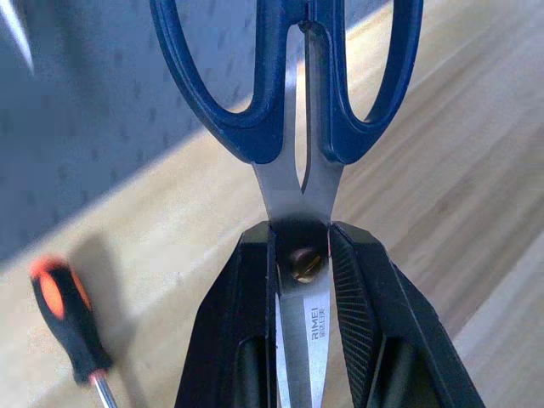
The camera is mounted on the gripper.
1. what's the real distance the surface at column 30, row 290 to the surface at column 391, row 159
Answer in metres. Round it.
Approx. 0.27 m.
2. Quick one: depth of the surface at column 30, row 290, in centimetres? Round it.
Approx. 23 cm.
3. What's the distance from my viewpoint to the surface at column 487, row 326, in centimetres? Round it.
Approx. 18 cm.
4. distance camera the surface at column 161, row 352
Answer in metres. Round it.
Approx. 0.20 m.
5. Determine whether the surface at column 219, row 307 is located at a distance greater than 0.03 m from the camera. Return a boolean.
True
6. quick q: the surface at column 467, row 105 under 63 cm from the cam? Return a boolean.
True
